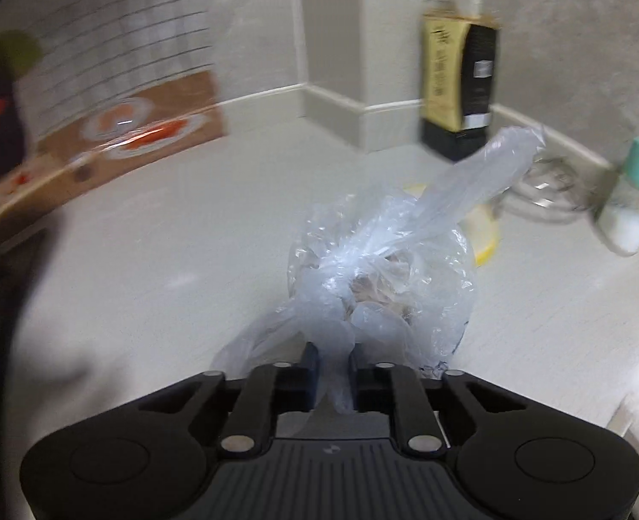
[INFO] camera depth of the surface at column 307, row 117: 49.2 centimeters
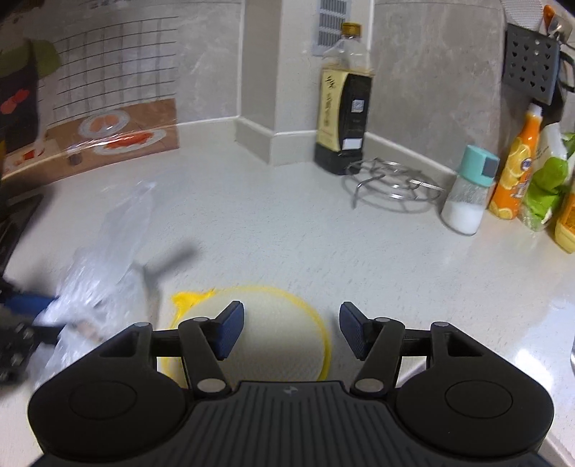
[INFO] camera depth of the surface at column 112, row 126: 43.8 centimeters
